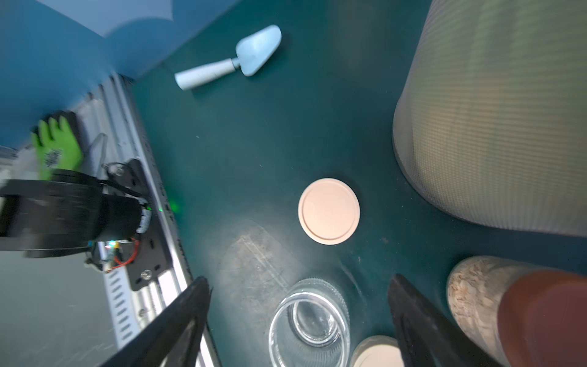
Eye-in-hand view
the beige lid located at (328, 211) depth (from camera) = 0.271 metres
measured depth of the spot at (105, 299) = 0.325 metres
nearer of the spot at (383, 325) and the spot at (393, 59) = the spot at (383, 325)
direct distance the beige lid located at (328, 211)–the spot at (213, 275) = 0.191 metres
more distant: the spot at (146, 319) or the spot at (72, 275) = the spot at (72, 275)
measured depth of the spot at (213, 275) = 0.301 metres
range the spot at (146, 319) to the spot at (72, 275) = 0.170 metres
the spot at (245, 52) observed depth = 0.378 metres
